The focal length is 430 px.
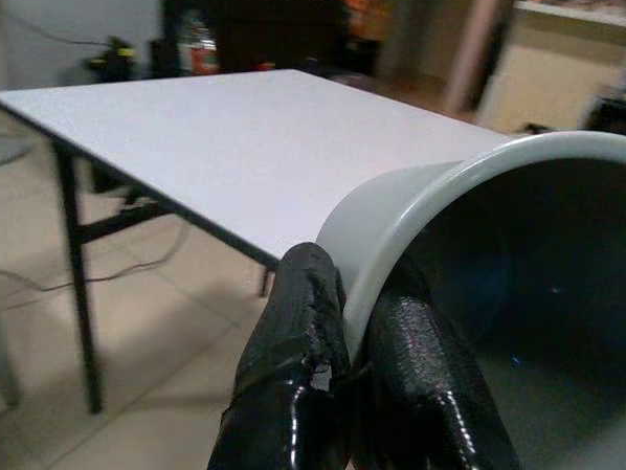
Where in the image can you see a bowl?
[475, 256]

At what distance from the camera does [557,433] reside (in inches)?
4.48

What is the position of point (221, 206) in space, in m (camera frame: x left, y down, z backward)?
(0.086, -0.026, -0.399)

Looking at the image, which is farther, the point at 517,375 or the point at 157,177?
the point at 157,177

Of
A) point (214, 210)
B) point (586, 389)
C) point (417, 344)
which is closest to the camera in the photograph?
point (417, 344)

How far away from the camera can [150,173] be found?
42.9 centimetres

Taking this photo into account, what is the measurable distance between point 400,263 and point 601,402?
79 millimetres

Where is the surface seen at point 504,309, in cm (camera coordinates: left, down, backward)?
(-6.0, 2.3, -13.4)

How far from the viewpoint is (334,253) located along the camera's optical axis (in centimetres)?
8.9

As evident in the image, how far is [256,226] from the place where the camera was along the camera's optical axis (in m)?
0.38

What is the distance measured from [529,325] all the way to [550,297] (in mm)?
11

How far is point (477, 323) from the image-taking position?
0.14m

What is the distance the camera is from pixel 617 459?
109mm

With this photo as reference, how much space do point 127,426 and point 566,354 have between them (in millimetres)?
929

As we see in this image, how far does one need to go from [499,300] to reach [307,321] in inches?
3.77

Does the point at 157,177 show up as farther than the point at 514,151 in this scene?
Yes

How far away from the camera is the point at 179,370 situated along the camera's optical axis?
3.202ft

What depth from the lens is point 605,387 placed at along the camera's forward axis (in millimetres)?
112
